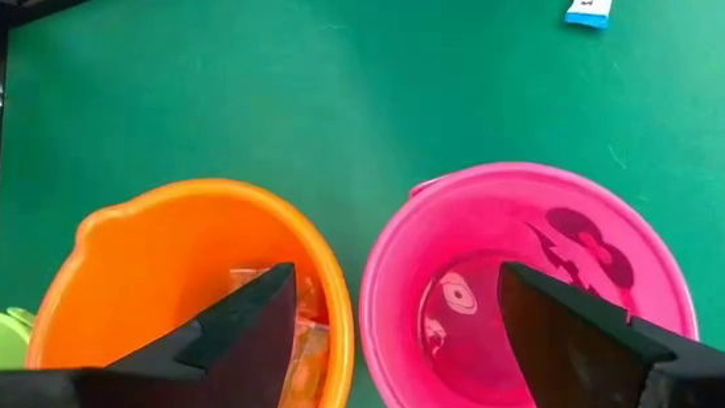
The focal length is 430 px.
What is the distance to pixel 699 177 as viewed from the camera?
12.08 inches

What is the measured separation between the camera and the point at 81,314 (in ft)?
0.77

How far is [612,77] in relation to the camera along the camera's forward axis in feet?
1.13

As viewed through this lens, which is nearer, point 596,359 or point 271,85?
point 596,359

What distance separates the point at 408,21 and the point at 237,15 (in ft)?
0.60

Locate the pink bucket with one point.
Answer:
(462, 332)

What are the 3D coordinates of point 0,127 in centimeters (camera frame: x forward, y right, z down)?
(46.2, -39.3, -8.3)

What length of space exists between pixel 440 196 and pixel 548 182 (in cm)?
5.5

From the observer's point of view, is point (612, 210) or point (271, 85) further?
point (271, 85)

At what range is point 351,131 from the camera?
0.38 metres

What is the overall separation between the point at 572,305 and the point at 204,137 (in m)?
0.39

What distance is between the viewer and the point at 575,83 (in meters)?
0.35

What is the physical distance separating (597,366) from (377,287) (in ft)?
0.50

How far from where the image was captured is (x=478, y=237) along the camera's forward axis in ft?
0.95

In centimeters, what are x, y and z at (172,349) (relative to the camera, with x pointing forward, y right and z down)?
(6.3, -2.8, 2.2)

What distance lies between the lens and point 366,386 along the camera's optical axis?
1.005 feet

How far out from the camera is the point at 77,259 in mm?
228

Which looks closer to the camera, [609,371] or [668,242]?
[609,371]

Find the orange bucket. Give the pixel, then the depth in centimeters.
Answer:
(186, 272), 28.7 centimeters
